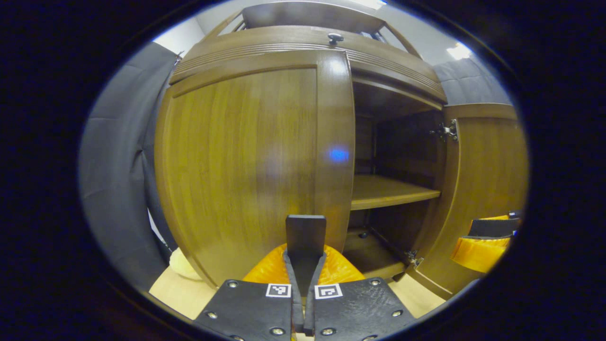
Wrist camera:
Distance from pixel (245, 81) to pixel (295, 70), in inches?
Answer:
2.4in
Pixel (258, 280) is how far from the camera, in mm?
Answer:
73mm
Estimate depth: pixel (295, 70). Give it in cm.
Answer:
13.6cm
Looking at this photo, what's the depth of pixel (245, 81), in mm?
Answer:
141mm
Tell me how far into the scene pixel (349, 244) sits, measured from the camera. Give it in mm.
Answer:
522mm
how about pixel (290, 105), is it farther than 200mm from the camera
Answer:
no
